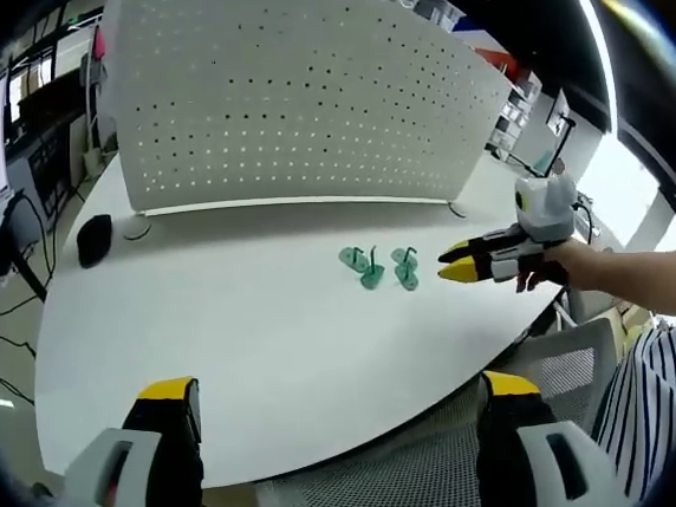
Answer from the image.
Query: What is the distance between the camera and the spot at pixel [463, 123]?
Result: approx. 425 millimetres
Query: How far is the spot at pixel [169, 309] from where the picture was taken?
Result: approx. 236 millimetres
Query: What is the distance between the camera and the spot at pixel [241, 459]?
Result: approx. 153 millimetres
